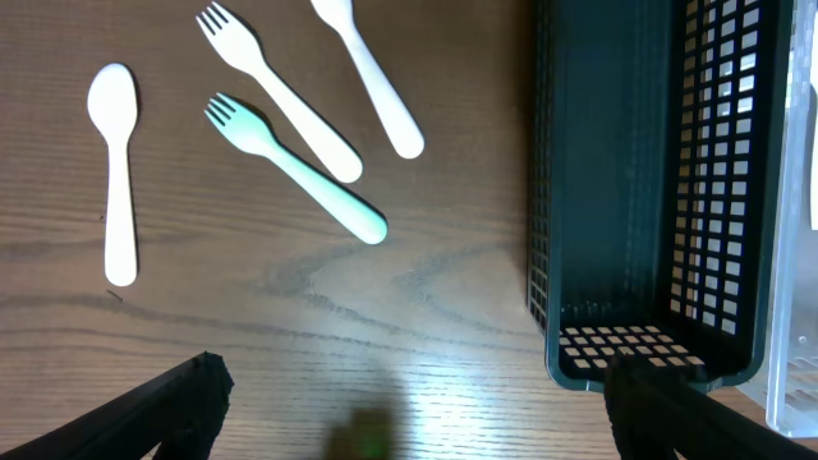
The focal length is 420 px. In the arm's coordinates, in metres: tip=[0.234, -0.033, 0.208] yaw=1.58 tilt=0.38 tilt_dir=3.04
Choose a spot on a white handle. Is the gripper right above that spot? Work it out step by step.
White handle: pixel (327, 145)
Going straight down, the gripper lands at: (398, 251)
Offset right in the picture: about -0.051 m
Offset up in the picture: about 0.078 m
Picture right, in the arm's axes = (cos(yaw), sin(yaw)) = (cos(1.58), sin(1.58)) = (-0.009, 1.000)
Picture up, in the arm's axes = (-sin(yaw), cos(yaw)) = (-1.000, -0.009)
Move = offset right * picture right + offset up * picture up = -0.051 * (-0.009, 1.000) + 0.078 * (-1.000, -0.009) = (-0.078, -0.052) m
New position = tip + move = (0.234, -0.033) + (-0.078, -0.052) = (0.156, -0.085) m
Length of the move = sqrt((-0.078)^2 + (-0.052)^2) = 0.094 m
Lined up (within 0.02 m)? 0.094 >= 0.02, so no
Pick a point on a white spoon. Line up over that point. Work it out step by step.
White spoon: pixel (111, 93)
Going straight down, the gripper lands at: (398, 251)
Offset right in the picture: about -0.205 m
Offset up in the picture: about 0.113 m
Picture right, in the arm's axes = (cos(yaw), sin(yaw)) = (cos(1.58), sin(1.58)) = (-0.009, 1.000)
Picture up, in the arm's axes = (-sin(yaw), cos(yaw)) = (-1.000, -0.009)
Move = offset right * picture right + offset up * picture up = -0.205 * (-0.009, 1.000) + 0.113 * (-1.000, -0.009) = (-0.111, -0.206) m
New position = tip + move = (0.234, -0.033) + (-0.111, -0.206) = (0.123, -0.239) m
Length of the move = sqrt((-0.111)^2 + (-0.206)^2) = 0.234 m
Lined up to begin with (within 0.02 m)? 0.234 >= 0.02, so no
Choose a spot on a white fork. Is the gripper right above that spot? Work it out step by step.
White fork: pixel (234, 42)
Going straight down, the gripper lands at: (398, 251)
Offset right in the picture: about -0.116 m
Offset up in the picture: about 0.149 m
Picture right, in the arm's axes = (cos(yaw), sin(yaw)) = (cos(1.58), sin(1.58)) = (-0.009, 1.000)
Picture up, in the arm's axes = (-sin(yaw), cos(yaw)) = (-1.000, -0.009)
Move = offset right * picture right + offset up * picture up = -0.116 * (-0.009, 1.000) + 0.149 * (-1.000, -0.009) = (-0.148, -0.117) m
New position = tip + move = (0.234, -0.033) + (-0.148, -0.117) = (0.086, -0.150) m
Length of the move = sqrt((-0.148)^2 + (-0.117)^2) = 0.189 m
Lined up (within 0.02 m)? 0.189 >= 0.02, so no
